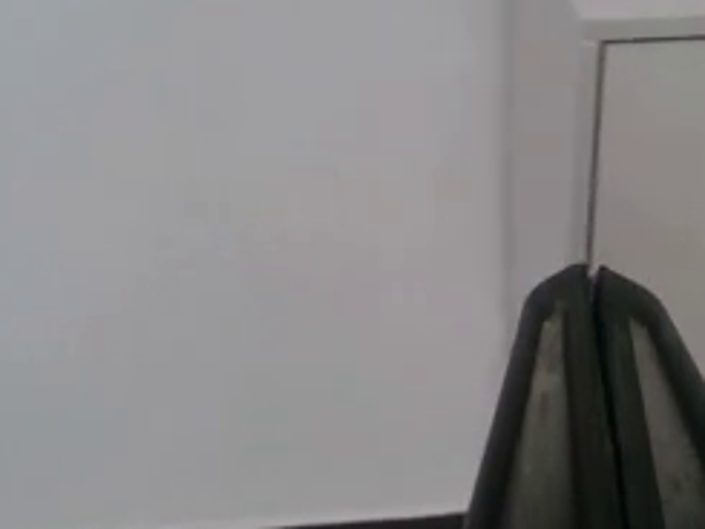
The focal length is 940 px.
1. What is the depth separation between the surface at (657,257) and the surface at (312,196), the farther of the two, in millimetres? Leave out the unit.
362
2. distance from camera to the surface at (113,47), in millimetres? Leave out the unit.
748
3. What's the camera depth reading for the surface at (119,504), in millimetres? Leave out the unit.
1071
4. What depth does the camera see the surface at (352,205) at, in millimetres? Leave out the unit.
822
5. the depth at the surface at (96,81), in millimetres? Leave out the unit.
764
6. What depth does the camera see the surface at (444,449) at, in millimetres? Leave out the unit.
1015
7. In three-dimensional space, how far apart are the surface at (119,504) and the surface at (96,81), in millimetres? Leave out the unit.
510
